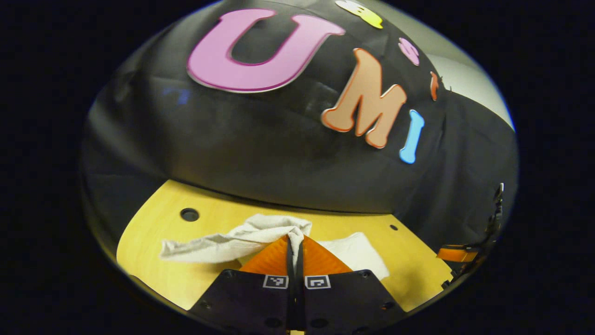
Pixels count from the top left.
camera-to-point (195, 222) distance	28.9 cm.
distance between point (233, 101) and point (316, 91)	19.4 cm.
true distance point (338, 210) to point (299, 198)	18.8 cm.
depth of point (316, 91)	30.5 cm.
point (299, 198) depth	47.9 cm.
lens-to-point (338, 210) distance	55.3 cm.
